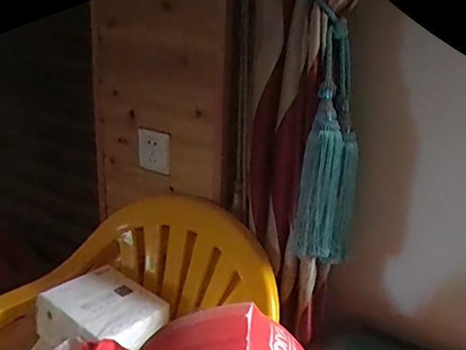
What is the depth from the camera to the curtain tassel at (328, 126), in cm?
72.7
